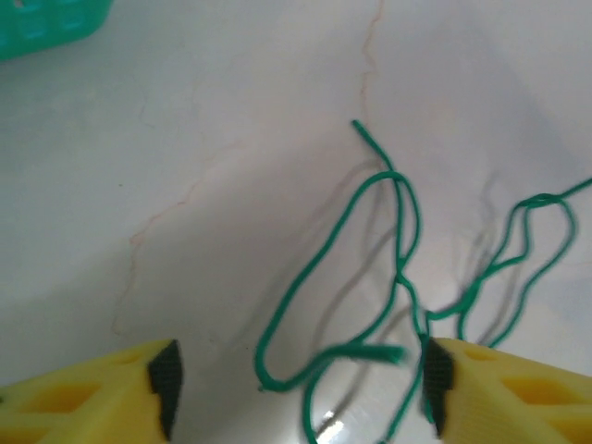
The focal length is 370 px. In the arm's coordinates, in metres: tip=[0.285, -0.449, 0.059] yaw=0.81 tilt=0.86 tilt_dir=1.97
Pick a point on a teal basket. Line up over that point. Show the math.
Teal basket: at (33, 25)
Going straight down, the gripper lands at: (259, 353)
Gap right in the image ≈ -0.076 m
Gap up in the image ≈ 0.088 m
Image right, in the arm's axes = (cos(yaw), sin(yaw)) = (cos(0.81), sin(0.81)) = (0.689, 0.724)
Image up, in the arm's axes = (-sin(yaw), cos(yaw)) = (-0.724, 0.689)
Move = gap right × image right + gap up × image up = -0.076 × (0.689, 0.724) + 0.088 × (-0.724, 0.689) = (-0.116, 0.006) m
Goal = tip + move = (0.285, -0.449) + (-0.116, 0.006) = (0.169, -0.443) m
Distance to move = √((-0.116)² + 0.006²) = 0.116 m
Lined up to begin with (within 0.02 m)? 0.116 ≥ 0.02, so no
